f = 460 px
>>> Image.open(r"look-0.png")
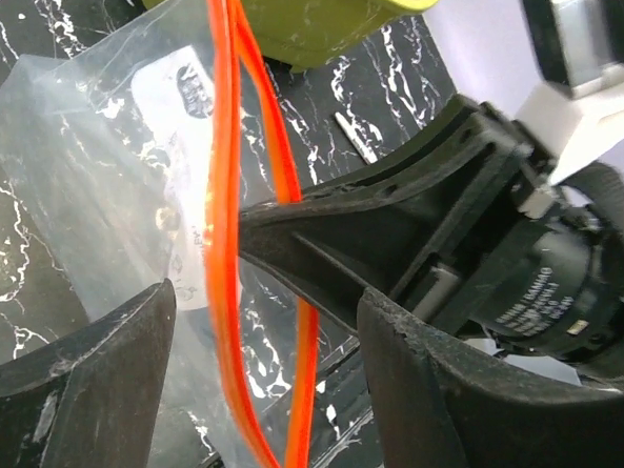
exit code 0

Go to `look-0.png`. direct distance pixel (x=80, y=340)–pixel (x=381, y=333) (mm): 70
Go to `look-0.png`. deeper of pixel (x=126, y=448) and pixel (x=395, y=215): pixel (x=395, y=215)
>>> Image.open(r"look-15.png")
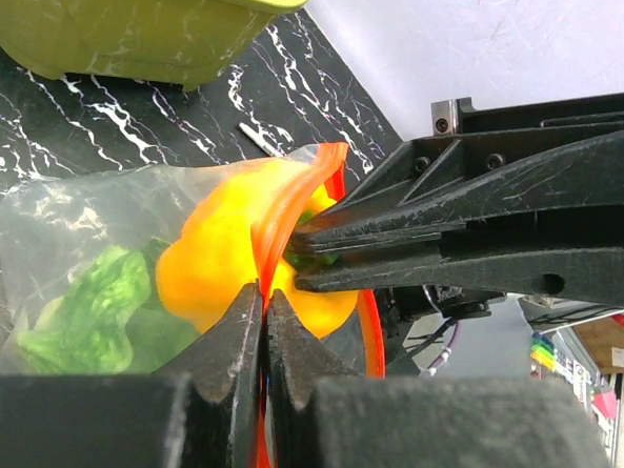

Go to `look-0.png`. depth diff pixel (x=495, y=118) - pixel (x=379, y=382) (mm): 59
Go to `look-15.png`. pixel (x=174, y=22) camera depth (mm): 363
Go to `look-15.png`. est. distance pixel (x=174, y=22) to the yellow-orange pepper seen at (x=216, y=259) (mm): 286
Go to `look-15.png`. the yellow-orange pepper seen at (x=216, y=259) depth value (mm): 157
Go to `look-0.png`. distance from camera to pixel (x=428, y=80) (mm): 692
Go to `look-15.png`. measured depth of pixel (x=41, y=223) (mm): 340
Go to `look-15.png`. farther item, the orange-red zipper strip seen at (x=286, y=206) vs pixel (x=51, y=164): pixel (x=51, y=164)
